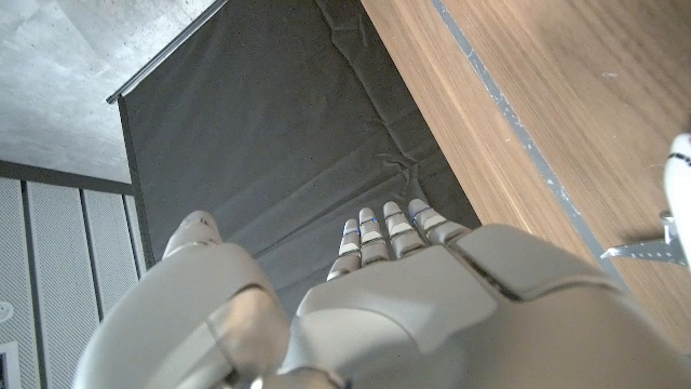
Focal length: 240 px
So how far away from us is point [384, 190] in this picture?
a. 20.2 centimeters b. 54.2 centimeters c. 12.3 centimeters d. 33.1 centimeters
b
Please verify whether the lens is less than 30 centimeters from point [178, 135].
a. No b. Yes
a
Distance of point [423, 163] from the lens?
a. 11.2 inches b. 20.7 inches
b
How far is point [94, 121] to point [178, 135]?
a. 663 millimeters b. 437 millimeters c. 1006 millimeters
a
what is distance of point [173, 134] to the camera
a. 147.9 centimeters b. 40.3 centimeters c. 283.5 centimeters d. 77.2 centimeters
d
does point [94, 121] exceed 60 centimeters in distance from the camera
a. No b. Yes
b
